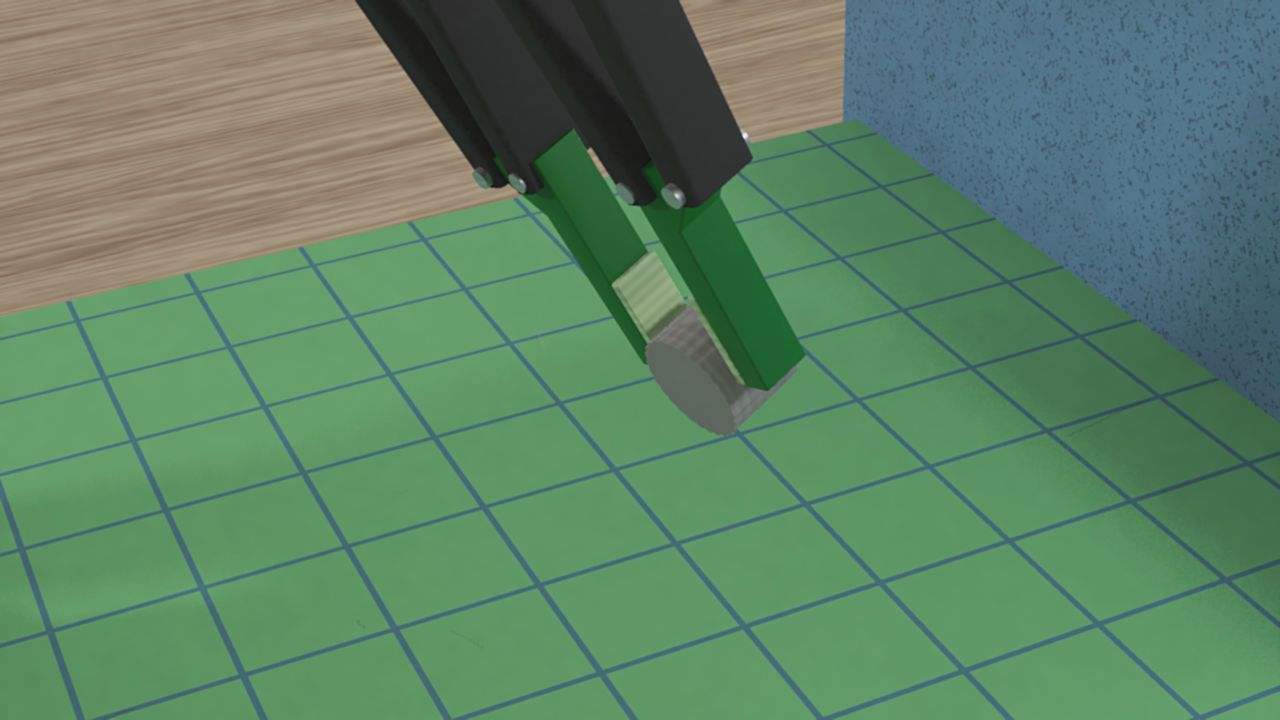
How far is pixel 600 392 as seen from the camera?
0.698 m

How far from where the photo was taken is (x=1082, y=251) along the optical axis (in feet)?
2.461

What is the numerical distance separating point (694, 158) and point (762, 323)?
0.046 metres

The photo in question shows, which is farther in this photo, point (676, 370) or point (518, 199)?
point (518, 199)

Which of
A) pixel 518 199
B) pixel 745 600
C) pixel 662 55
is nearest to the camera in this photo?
pixel 662 55

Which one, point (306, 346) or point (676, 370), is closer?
point (676, 370)

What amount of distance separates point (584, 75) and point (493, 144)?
4.4 cm

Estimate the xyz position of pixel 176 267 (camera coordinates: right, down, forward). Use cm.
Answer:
(-57.5, -11.5, 252.2)

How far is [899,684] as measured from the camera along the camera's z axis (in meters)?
0.563

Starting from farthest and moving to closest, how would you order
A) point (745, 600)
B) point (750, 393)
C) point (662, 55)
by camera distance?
point (745, 600)
point (750, 393)
point (662, 55)

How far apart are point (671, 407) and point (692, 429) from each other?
0.051 feet

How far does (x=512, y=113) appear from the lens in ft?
1.283

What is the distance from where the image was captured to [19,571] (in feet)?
2.034

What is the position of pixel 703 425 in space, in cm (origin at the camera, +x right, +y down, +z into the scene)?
(1.3, 1.3, 41.0)

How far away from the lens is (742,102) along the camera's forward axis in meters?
2.898

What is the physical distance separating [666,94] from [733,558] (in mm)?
293

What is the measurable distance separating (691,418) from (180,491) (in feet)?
0.953

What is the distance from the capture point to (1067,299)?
0.743m

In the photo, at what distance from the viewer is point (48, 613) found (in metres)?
0.602

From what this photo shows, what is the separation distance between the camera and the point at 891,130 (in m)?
0.859

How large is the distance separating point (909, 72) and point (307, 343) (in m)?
0.275

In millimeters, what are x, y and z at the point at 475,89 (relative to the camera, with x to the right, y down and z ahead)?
(-31, -51, 386)

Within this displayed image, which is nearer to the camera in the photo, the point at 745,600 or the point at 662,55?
the point at 662,55
